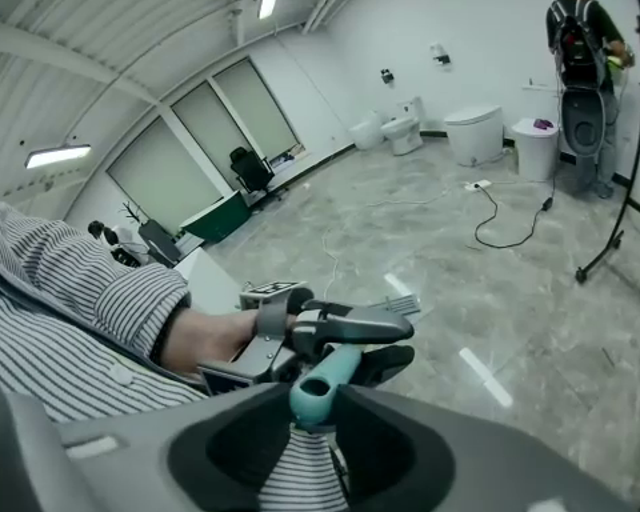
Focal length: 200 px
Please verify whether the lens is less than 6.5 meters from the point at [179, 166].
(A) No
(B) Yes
B

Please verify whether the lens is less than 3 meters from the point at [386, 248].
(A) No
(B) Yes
B

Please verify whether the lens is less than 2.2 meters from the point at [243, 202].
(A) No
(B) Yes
A

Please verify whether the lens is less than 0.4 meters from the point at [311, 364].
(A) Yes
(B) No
A

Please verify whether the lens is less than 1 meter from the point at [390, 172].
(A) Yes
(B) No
B

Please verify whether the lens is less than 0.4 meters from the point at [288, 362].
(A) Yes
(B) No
A

